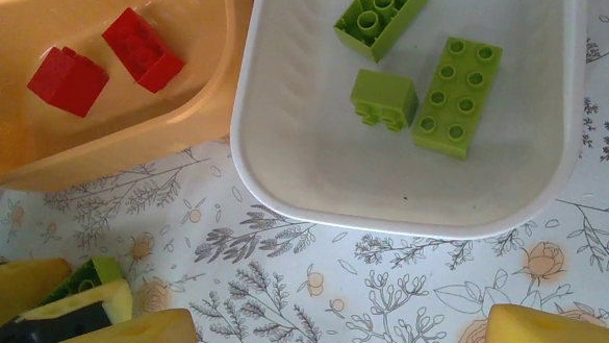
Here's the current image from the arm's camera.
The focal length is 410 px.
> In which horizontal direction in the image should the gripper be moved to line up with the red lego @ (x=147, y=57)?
left
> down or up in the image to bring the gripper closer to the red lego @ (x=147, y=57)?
up
